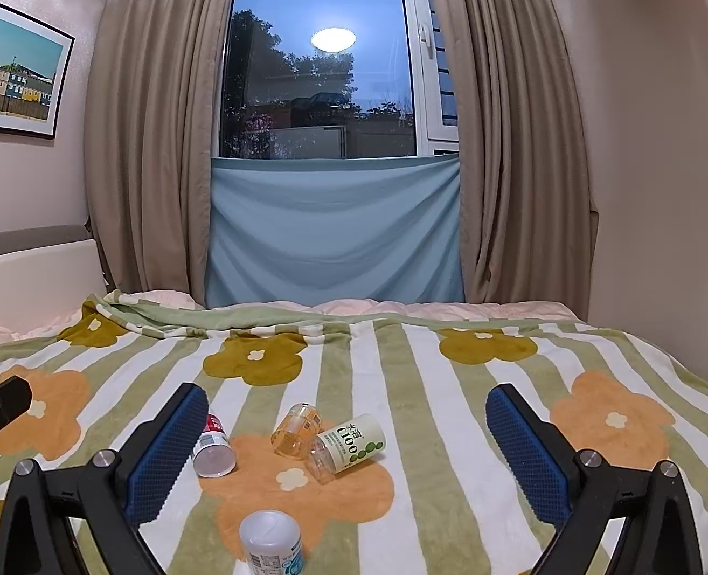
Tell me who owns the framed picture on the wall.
I can't tell from the photo who owns the framed picture.
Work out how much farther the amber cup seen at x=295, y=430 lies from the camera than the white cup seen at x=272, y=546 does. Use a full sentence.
Seen from the camera, the amber cup seen at x=295, y=430 lies further off than the white cup seen at x=272, y=546 by about 8.4 inches.
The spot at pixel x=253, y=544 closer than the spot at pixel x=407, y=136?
Yes
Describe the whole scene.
A bed with a striped, flowery cover has several small containers on it, with dark gripper fingers at both sides of the view. Behind it is a window with long beige curtains and a light blue cloth hung across its lower part. Part of a framed picture shows on the left wall.
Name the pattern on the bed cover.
Stripes with large flowers
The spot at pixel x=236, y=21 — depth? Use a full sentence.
The spot at pixel x=236, y=21 has a depth from the camera of 42.4 inches.
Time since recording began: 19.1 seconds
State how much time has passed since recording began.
19.1 seconds
